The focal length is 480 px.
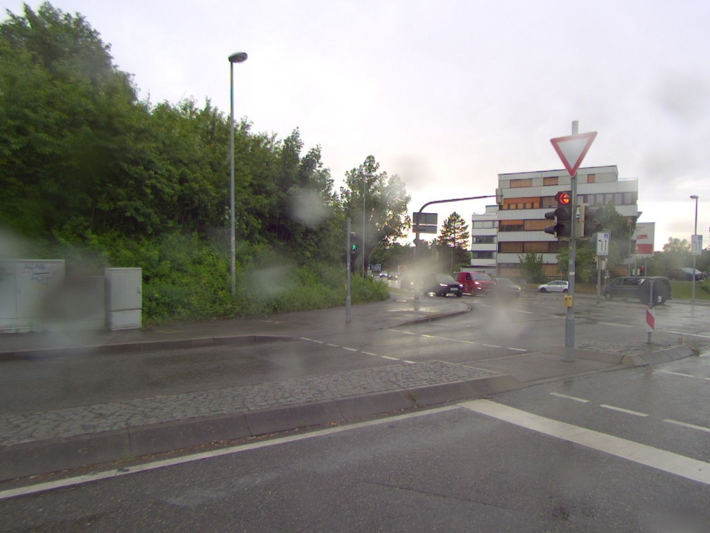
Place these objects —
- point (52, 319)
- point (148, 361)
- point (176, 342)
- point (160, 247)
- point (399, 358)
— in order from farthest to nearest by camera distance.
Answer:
point (160, 247)
point (148, 361)
point (52, 319)
point (176, 342)
point (399, 358)

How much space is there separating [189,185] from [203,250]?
90.9 inches

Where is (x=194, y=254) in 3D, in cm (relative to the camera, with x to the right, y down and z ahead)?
(-548, -39, 1656)

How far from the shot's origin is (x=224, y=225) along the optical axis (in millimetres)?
19327

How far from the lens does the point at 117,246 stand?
578 inches

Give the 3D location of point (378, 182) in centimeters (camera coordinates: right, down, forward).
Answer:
(244, -830, 4908)

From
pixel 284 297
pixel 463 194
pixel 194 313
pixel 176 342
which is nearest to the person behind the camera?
pixel 176 342

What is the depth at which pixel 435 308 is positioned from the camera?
58.9 ft

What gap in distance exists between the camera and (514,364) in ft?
26.0

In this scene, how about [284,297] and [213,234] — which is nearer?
[284,297]

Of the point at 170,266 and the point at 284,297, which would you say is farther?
the point at 284,297

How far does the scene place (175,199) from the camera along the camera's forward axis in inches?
700

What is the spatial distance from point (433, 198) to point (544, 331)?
59.7ft

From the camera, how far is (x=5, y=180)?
43.3 feet

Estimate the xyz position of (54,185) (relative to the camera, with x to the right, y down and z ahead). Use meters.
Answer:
(-8.35, -2.15, 13.60)

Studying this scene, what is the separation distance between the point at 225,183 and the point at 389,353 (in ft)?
40.9

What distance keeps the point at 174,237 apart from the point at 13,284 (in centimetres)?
667

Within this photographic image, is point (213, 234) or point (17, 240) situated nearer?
point (17, 240)

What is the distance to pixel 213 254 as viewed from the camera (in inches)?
712

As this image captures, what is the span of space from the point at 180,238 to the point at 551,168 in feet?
45.3

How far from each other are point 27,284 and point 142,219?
628 centimetres

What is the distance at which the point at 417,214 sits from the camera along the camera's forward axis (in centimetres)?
2984

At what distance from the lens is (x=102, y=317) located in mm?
11524
